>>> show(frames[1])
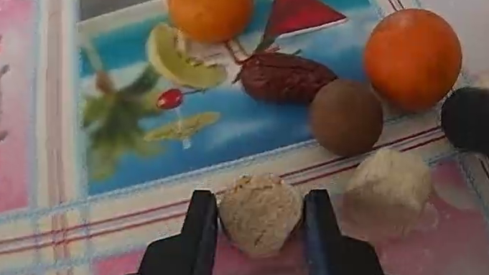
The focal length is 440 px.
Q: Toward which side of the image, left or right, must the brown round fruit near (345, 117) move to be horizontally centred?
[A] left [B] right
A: A
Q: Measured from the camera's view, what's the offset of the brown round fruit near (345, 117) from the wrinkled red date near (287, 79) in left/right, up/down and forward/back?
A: Right 0.016 m, down 0.011 m and back 0.015 m.
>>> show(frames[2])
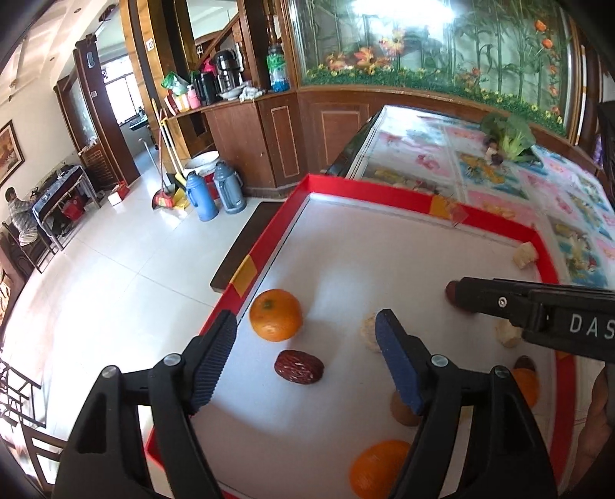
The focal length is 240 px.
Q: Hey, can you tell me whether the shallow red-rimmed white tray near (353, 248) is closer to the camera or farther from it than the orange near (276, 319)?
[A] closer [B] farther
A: B
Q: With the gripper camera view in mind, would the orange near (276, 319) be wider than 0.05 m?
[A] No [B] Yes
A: A
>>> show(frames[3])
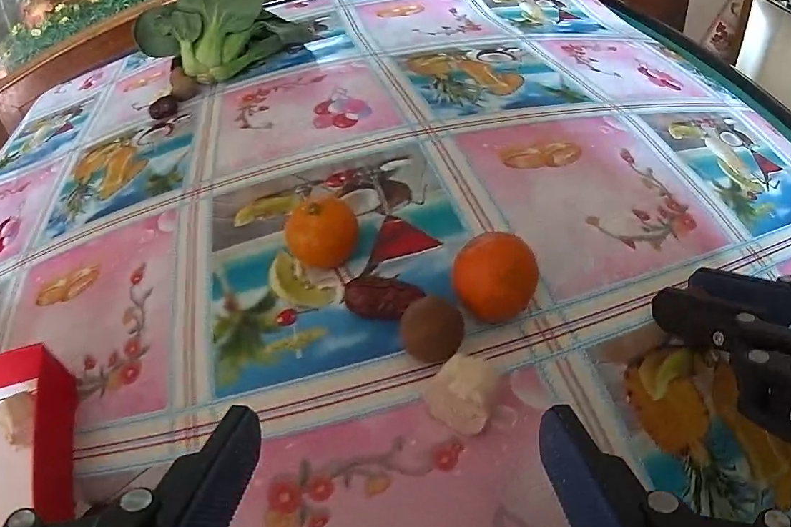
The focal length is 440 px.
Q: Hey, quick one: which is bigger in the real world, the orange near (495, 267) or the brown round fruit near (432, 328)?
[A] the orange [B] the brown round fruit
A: A
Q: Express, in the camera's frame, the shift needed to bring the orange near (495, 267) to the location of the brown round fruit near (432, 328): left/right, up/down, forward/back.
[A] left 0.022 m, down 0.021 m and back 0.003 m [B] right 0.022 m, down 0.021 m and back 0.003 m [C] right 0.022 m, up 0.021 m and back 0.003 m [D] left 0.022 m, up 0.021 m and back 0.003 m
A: A
